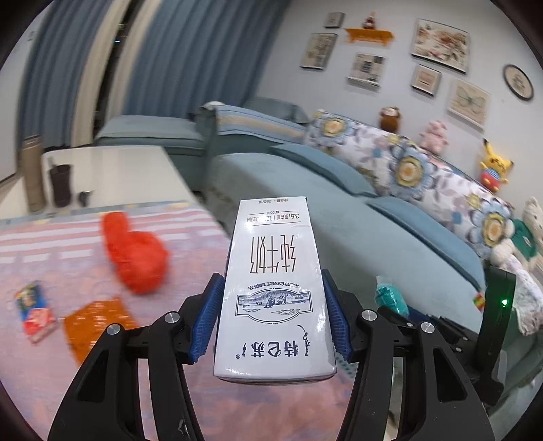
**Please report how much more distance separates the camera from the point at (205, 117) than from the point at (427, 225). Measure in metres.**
0.50

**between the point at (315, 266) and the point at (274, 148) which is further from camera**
point at (274, 148)

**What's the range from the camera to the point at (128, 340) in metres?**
0.06

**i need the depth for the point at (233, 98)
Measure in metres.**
2.10

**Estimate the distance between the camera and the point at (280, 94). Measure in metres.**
1.91

